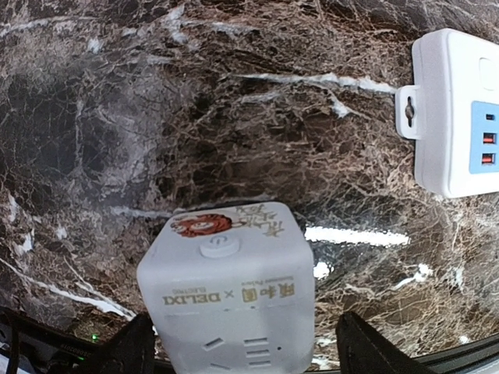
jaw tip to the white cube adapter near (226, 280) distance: 3.5 cm
